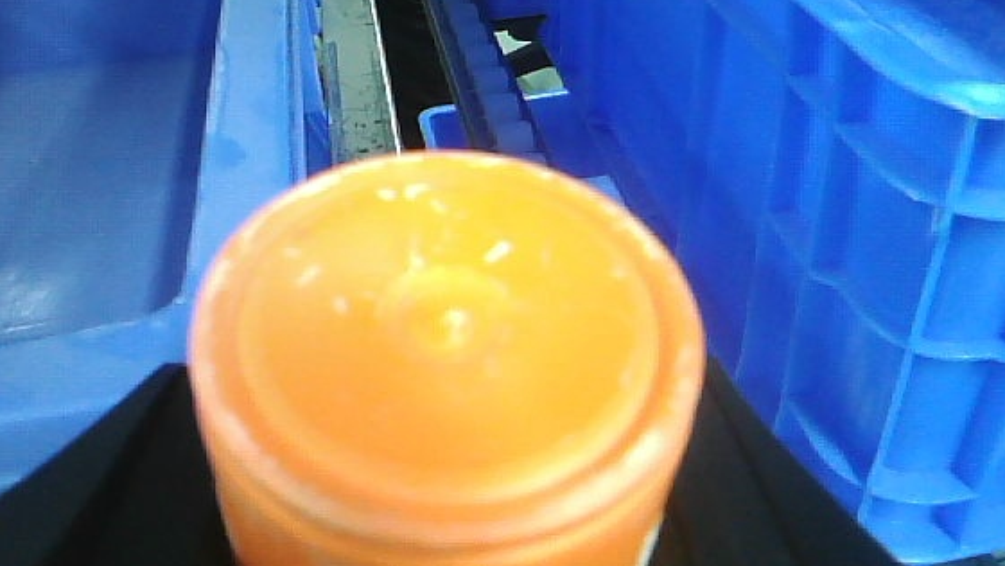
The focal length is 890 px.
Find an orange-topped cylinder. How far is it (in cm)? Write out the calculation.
Pixel: (445, 333)
Edges: (192, 393), (700, 393)
Size in the image = 700 - 192 = 508 px
Real size ≈ 4.6 cm
Distance from the camera = focal length · real size / size in the image = 890 · 4.6 / 508 = 8.1 cm
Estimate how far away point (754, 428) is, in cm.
8.8
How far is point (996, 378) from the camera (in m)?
0.236
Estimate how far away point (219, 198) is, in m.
0.159
